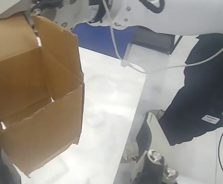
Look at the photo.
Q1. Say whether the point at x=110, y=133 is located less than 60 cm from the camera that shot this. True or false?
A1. true

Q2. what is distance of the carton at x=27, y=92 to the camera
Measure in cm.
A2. 17.0 cm.

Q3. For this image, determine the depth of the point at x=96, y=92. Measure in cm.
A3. The camera is 46.9 cm from the point at x=96, y=92.

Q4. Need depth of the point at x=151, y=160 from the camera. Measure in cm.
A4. Looks like 8.5 cm.

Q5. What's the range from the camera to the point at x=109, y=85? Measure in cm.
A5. Depth: 49.6 cm.

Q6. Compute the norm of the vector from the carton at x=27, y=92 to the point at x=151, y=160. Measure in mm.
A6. Looks like 158 mm.

